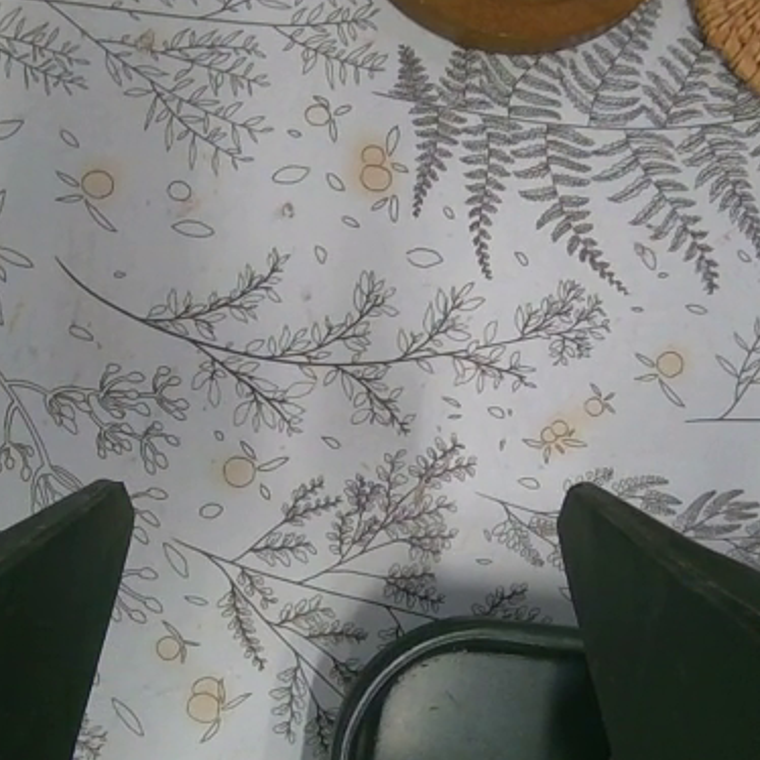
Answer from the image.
**Question:** Do I correct left or right to get aligned with the black tray at column 468, row 758?
**Answer:** right

**Question:** I want to know how far the black tray at column 468, row 758 is from the camera. (in mm)
**Answer:** 237

